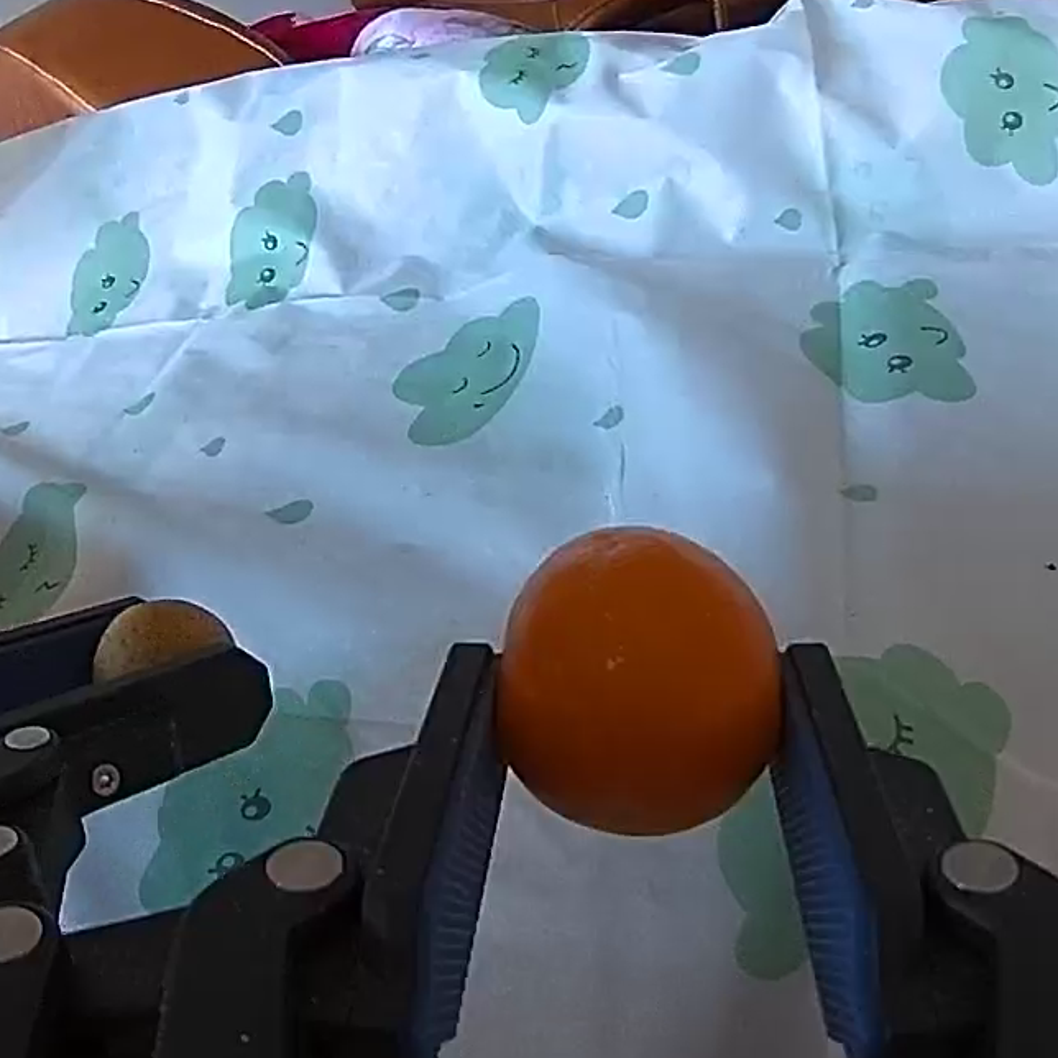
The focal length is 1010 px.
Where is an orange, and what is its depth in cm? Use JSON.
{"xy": [639, 664], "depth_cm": 10.5}
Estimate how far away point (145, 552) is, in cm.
25.2
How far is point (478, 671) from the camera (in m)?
0.112
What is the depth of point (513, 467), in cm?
25.9
